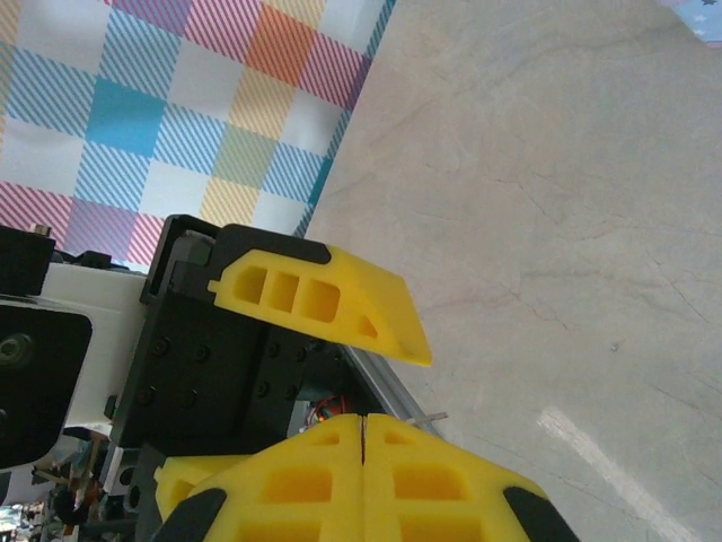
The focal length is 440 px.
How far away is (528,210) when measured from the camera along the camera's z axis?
0.38m

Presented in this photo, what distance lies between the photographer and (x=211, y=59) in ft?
2.07

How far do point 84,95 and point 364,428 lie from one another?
0.68 m

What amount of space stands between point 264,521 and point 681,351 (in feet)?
0.97

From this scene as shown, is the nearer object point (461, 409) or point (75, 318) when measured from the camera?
point (75, 318)

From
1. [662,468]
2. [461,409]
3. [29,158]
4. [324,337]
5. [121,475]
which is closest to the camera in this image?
[324,337]

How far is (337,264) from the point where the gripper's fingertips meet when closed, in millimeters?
47

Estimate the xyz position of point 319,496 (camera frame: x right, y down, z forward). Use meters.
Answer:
(-0.006, 0.036, 0.071)

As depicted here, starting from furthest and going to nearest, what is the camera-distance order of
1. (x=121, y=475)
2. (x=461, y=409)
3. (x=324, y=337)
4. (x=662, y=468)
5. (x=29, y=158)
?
1. (x=29, y=158)
2. (x=461, y=409)
3. (x=662, y=468)
4. (x=121, y=475)
5. (x=324, y=337)

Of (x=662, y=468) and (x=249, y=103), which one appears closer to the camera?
(x=662, y=468)

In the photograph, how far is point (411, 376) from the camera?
465 millimetres

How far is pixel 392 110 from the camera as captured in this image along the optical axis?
1.938 ft

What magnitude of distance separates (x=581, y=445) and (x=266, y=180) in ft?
1.98

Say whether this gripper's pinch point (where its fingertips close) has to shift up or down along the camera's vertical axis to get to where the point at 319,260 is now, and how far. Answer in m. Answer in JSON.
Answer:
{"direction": "up", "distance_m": 0.038}

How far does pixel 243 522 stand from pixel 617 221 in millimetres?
331

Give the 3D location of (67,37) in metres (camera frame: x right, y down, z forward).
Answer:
(-0.364, -0.296, 0.554)

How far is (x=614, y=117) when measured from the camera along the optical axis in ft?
1.08

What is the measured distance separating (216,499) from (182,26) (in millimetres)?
686

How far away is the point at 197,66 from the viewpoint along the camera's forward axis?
24.71 inches

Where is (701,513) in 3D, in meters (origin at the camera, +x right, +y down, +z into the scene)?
(0.192, 0.134, 0.245)

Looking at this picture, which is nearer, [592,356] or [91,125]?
[592,356]

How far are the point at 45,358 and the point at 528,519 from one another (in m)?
0.12

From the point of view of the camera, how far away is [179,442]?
0.15 meters

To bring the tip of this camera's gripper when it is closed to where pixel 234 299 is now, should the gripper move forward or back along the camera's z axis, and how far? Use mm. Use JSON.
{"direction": "forward", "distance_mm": 37}

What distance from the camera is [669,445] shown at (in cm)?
26.3

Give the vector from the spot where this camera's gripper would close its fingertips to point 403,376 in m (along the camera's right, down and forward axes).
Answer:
(0.050, 0.076, 0.383)

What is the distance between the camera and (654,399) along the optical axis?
0.27m
